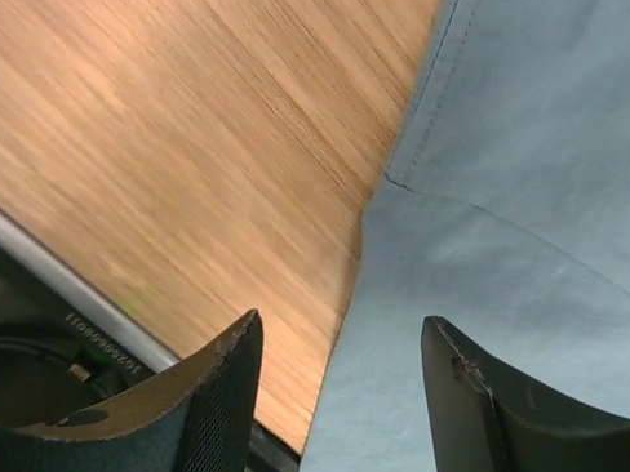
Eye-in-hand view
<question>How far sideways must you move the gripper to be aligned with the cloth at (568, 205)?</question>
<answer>73mm to the right</answer>
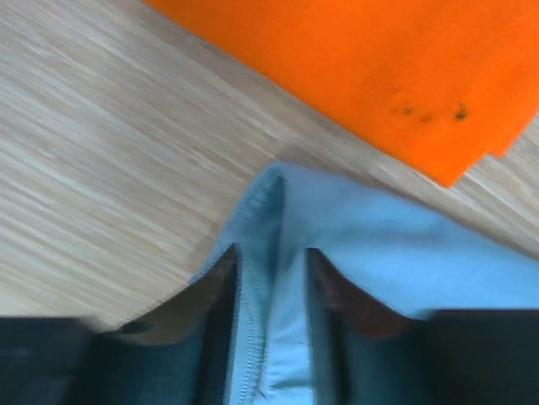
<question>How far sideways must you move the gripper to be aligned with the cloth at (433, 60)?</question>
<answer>56mm to the right</answer>
